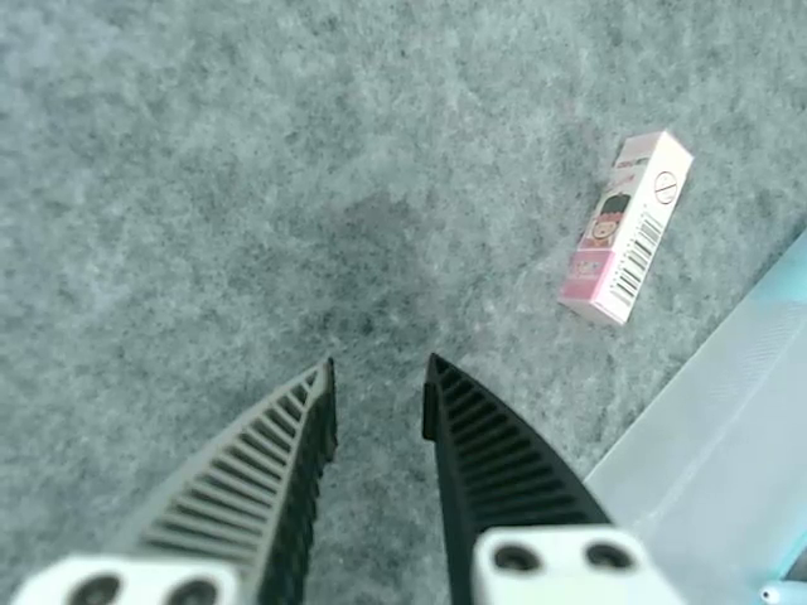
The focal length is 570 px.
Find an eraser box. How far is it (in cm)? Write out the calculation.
Location: (627, 227)
Opposite edges: (593, 211), (661, 239)
Span in pixels = √((661 - 593)² + (239 - 211)²) = 74 px
Actual span ≈ 2.6 cm
Depth = focal length × actual span / span in pixels = 570 × 2.6 / 74 = 20.0 cm
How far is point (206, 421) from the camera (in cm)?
15.0
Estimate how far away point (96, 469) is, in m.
0.14
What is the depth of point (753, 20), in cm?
25.5
